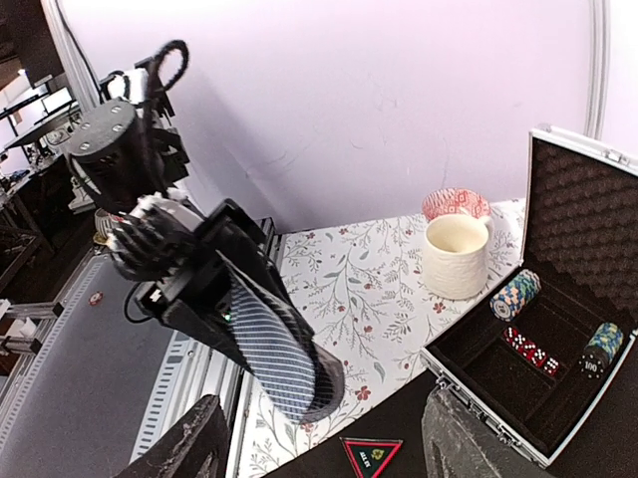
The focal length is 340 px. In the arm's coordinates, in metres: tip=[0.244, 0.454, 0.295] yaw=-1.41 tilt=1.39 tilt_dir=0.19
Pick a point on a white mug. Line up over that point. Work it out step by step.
White mug: at (457, 238)
Spot straight below the gripper: below the picture
Gap right in the picture ≈ 0.158 m
Gap up in the picture ≈ 0.331 m
Picture right, in the arm's axes = (cos(yaw), sin(yaw)) = (cos(-1.41), sin(-1.41)) = (0.160, -0.987)
Picture up, in the arm's axes = (-sin(yaw), cos(yaw)) = (0.987, 0.160)
Move = gap right × picture right + gap up × picture up = 0.158 × (0.160, -0.987) + 0.331 × (0.987, 0.160) = (0.352, -0.103) m
Target = tip + move = (0.244, 0.454) + (0.352, -0.103) = (0.596, 0.351) m
Length of the move = √(0.352² + (-0.103)²) = 0.367 m
Lined up to begin with (within 0.02 m)? 0.367 ≥ 0.02, so no
